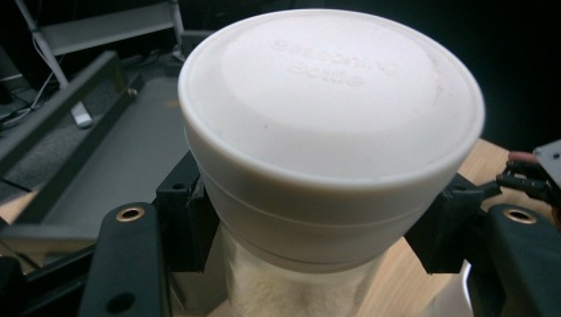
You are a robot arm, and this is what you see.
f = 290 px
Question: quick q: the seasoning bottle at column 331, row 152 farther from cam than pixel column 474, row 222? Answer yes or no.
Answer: no

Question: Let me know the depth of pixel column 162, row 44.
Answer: approximately 2.357 m

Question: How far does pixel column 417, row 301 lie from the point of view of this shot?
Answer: approximately 0.264 m

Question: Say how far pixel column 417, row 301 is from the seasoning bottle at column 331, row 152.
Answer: approximately 0.275 m

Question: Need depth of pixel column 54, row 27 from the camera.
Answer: approximately 1.652 m

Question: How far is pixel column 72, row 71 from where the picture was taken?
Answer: approximately 1.947 m

